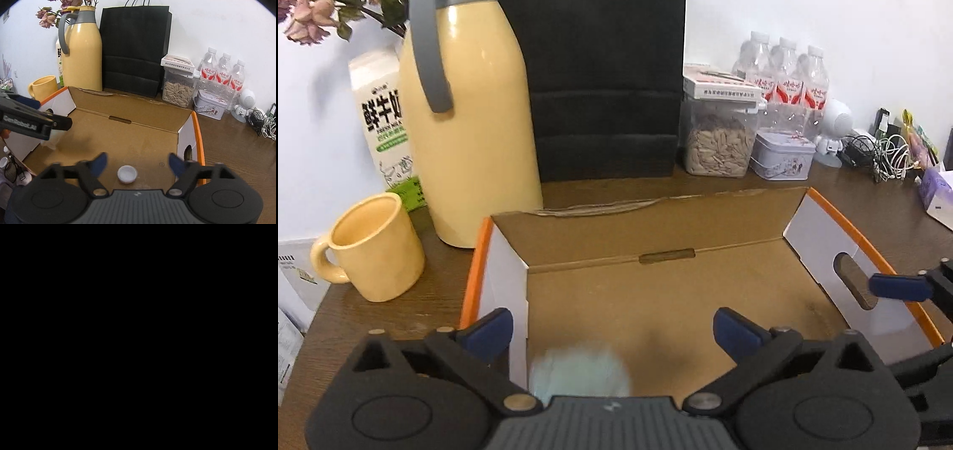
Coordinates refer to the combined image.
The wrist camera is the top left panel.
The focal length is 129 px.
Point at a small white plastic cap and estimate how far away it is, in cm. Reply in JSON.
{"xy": [127, 174], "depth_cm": 19.1}
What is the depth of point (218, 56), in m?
0.369
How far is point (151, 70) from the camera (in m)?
0.388
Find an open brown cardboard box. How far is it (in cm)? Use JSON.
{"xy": [138, 137], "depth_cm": 27.5}
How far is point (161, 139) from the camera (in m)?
0.278
